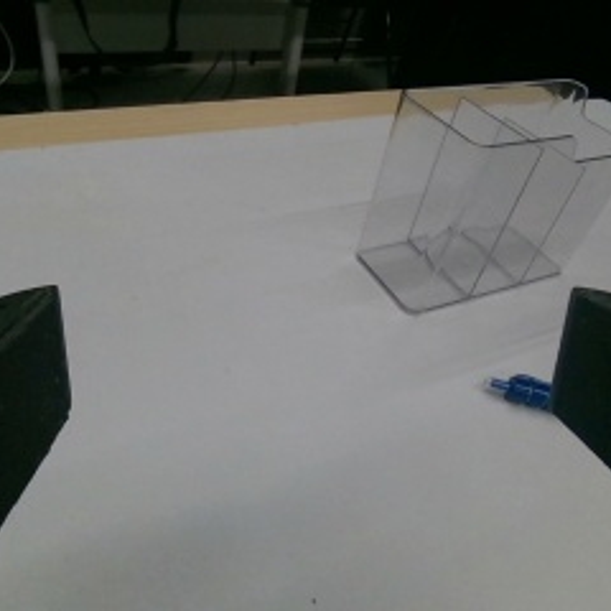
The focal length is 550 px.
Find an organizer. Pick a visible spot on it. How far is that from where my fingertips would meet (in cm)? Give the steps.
Where the fingertips would meet: pixel (325, 315), depth ≈ 11.2 cm
Organizer: pixel (502, 171), depth ≈ 25.1 cm
Forward = object depth - fingertip depth = 25.1 - 11.2 = 13.9 cm
Right of the fingertips ≈ 9.4 cm
Down from the fingertips ≈ -6.3 cm
Total distance = √(forward² + right² + down²) = √(13.9² + 9.4² + (-6.3)²) = 17.9 cm
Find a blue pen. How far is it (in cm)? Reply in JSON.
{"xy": [523, 390], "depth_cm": 26.4}
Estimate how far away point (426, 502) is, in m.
0.222
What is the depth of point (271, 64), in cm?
221.3
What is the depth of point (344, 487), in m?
0.222
